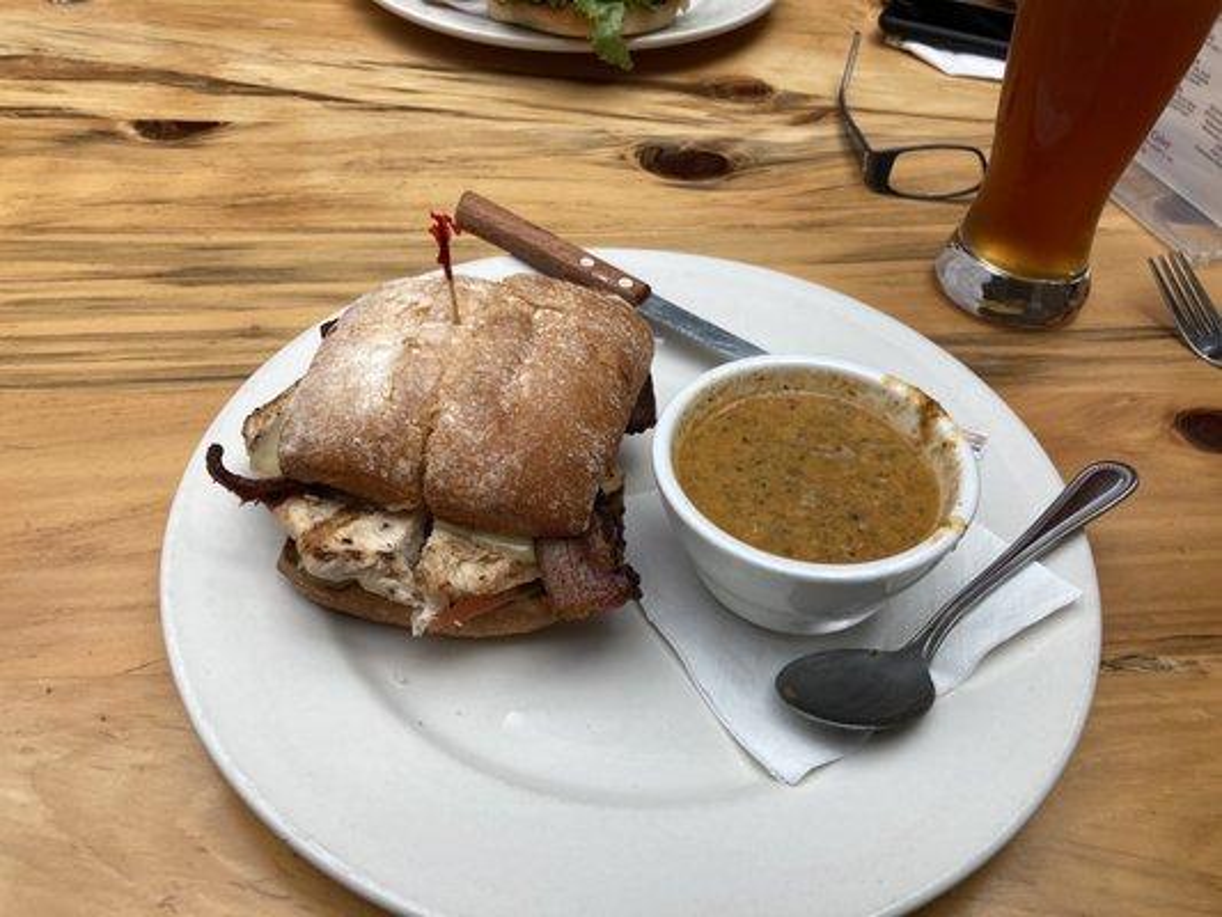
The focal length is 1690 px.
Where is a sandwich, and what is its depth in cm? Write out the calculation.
Location: (459, 455)
Endpoints: (285, 528), (647, 377)
Apparent size = sqrt((647 - 285)^2 + (528 - 377)^2) = 392 px
Physical size: about 12.3 cm
Distance from the camera = focal length * physical size / apparent size = 1690 * 12.3 / 392 = 53.0 cm
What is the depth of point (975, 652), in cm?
51.7
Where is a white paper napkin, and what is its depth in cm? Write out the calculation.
Location: (762, 654)
Endpoints: (670, 645), (1078, 594)
Apparent size = sqrt((1078 - 670)^2 + (645 - 594)^2) = 411 px
Physical size: about 12.9 cm
Distance from the camera = focal length * physical size / apparent size = 1690 * 12.9 / 411 = 53.0 cm
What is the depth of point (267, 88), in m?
0.806
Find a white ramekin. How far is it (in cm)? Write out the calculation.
Location: (799, 578)
Endpoints: (684, 546), (975, 459)
Apparent size = sqrt((975 - 684)^2 + (546 - 459)^2) = 304 px
Physical size: about 9.3 cm
Distance from the camera = focal length * physical size / apparent size = 1690 * 9.3 / 304 = 51.7 cm
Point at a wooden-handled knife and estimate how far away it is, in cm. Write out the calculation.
Location: (592, 273)
Endpoints: (459, 205), (753, 356)
Apparent size = sqrt((753 - 459)^2 + (356 - 205)^2) = 331 px
Physical size: about 12.6 cm
Distance from the camera = focal length * physical size / apparent size = 1690 * 12.6 / 331 = 64.3 cm
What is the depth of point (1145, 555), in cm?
57.3
